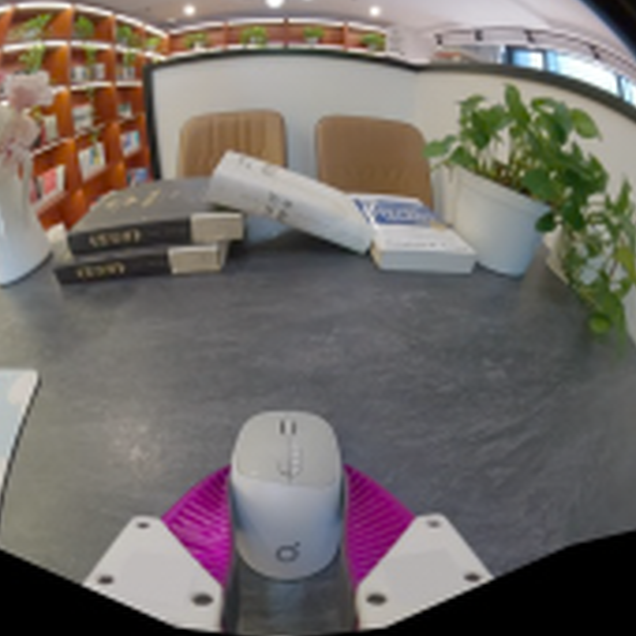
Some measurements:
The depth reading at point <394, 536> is 87 millimeters.
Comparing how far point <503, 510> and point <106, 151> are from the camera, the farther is point <106, 151>.
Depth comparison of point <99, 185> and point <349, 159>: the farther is point <99, 185>.
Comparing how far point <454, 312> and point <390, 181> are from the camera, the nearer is point <454, 312>.
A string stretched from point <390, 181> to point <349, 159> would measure 159 millimeters.
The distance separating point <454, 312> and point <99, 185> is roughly 3203 millimeters.
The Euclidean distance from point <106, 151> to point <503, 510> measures 3360 millimeters.
